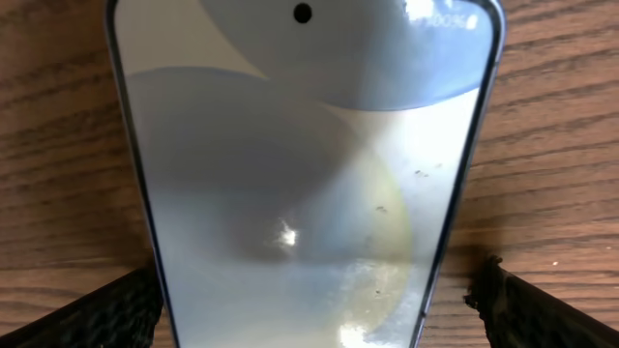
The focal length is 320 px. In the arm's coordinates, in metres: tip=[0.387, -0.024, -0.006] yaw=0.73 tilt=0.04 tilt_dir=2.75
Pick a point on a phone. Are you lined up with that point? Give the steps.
Phone: at (304, 102)
Spot straight below the gripper: (307, 285)
Error right in the image ≈ 0.000 m
Error up in the image ≈ 0.057 m
Image right, in the arm's axes = (cos(yaw), sin(yaw)) = (cos(0.73), sin(0.73)) = (0.745, 0.667)
Image up, in the arm's axes = (-sin(yaw), cos(yaw)) = (-0.667, 0.745)
Move = error right · image right + error up · image up = 0.000 · (0.745, 0.667) + 0.057 · (-0.667, 0.745) = (-0.038, 0.042) m
Target = tip + move = (0.387, -0.024) + (-0.038, 0.042) = (0.349, 0.018) m
Distance to move = √((-0.038)² + 0.042²) = 0.057 m
Lined up (within 0.02 m)? 0.057 ≥ 0.02, so no
